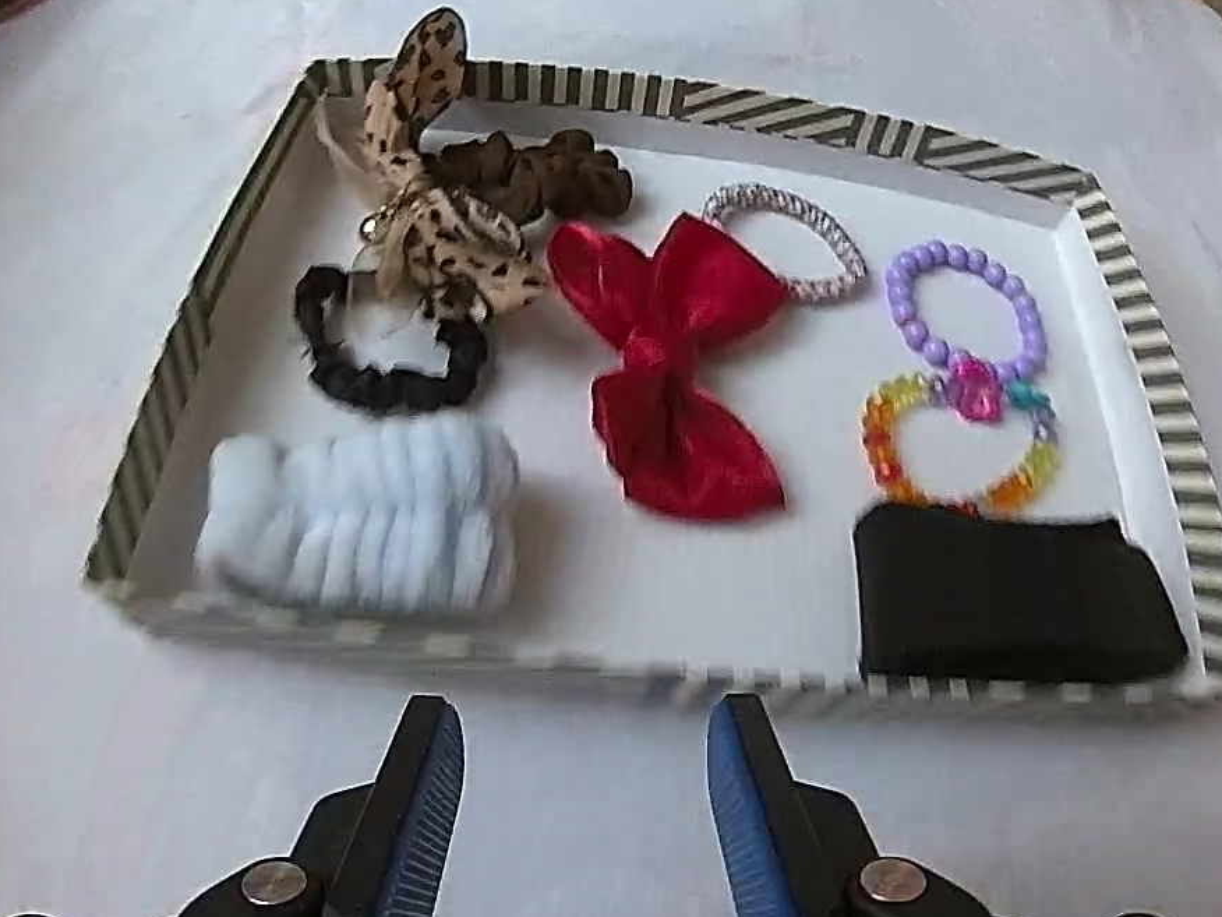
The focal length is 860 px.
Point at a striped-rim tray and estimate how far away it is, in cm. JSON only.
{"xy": [1168, 387], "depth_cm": 25.6}
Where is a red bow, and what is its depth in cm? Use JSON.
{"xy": [673, 366], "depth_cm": 25.6}
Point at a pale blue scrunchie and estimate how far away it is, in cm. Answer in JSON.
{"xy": [359, 512], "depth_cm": 20.7}
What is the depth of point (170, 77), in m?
0.33
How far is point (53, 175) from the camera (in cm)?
30.8
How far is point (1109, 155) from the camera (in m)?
0.36
